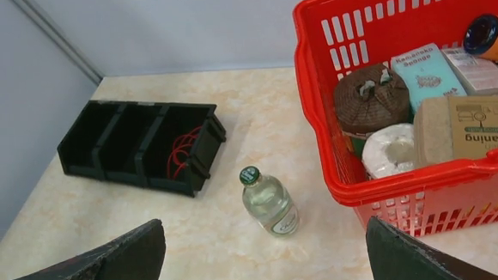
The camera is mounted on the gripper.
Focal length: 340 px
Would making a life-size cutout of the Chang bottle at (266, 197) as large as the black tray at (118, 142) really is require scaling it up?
Yes
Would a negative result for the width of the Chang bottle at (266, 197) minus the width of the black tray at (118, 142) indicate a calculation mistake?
No
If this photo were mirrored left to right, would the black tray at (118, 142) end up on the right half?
Yes
